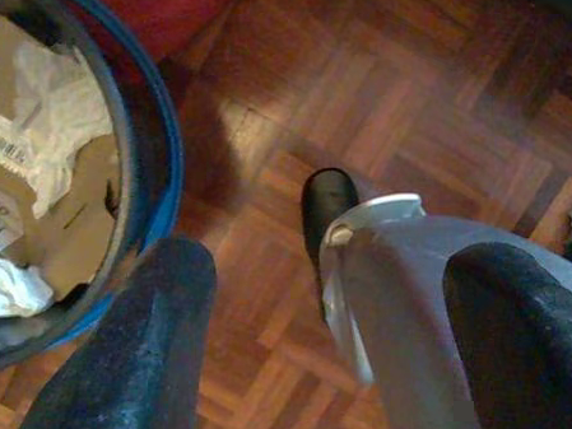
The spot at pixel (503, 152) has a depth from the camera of 61.4 centimeters.
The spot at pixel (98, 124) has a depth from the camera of 45.8 centimeters.
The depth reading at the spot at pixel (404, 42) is 60.2 centimeters.
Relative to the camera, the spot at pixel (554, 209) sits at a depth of 62.1 centimeters.
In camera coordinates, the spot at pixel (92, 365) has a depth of 6.2 centimeters.
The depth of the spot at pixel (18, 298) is 43.5 centimeters.
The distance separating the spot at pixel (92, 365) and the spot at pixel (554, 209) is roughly 66.2 centimeters.
